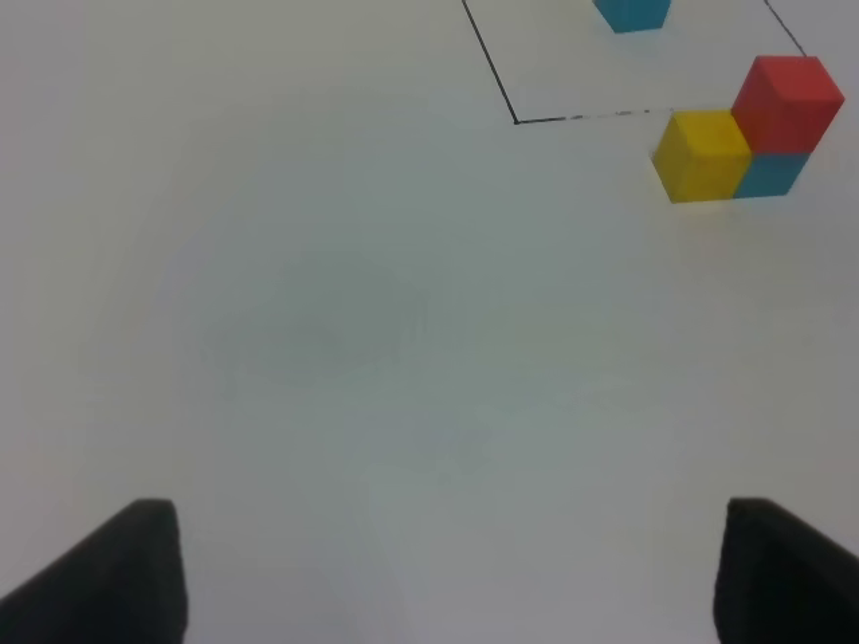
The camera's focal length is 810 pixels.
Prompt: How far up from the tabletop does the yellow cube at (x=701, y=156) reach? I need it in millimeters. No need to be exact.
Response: 35

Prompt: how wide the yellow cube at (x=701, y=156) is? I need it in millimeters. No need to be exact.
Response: 58

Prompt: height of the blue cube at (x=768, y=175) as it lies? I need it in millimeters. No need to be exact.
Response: 29

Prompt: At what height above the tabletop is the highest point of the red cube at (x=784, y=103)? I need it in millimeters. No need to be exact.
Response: 72

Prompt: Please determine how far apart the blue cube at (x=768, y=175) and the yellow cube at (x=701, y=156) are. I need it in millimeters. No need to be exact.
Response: 51

